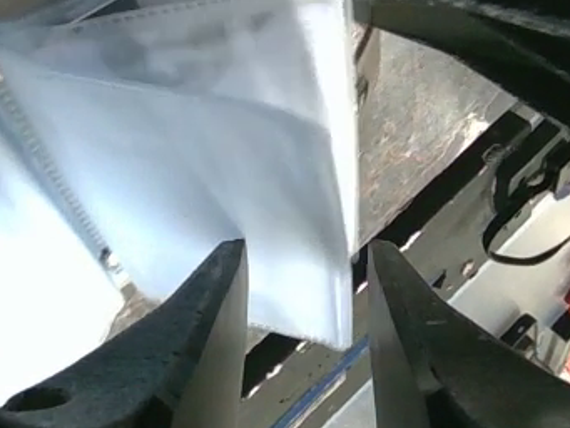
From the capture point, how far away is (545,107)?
0.142m

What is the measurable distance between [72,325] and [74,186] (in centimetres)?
4.5

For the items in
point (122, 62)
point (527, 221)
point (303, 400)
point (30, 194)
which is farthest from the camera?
point (527, 221)

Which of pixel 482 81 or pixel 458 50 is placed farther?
pixel 482 81

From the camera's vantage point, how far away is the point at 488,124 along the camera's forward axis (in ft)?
1.050

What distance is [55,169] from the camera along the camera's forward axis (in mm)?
155

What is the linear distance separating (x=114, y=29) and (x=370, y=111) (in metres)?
0.128

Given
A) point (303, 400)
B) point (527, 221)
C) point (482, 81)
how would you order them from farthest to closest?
1. point (527, 221)
2. point (303, 400)
3. point (482, 81)

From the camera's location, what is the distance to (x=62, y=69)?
0.132 m

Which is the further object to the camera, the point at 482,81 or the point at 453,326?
the point at 482,81

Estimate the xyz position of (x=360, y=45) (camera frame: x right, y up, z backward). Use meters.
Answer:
(0.022, 0.049, -0.209)

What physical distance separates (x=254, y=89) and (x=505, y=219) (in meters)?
0.277

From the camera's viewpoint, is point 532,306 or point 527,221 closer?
point 527,221

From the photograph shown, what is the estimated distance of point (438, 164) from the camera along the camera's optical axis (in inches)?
12.22

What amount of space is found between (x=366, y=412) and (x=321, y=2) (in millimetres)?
401

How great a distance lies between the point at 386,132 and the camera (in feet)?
0.850

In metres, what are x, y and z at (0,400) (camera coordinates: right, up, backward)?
(-0.068, -0.045, -0.181)

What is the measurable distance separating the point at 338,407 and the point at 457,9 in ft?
1.112

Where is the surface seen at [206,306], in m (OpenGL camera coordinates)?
(-0.011, -0.013, -0.104)

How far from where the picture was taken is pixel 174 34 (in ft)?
0.412

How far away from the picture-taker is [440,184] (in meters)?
0.339

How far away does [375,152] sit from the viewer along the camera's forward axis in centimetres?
26.1

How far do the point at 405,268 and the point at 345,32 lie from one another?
0.042 meters
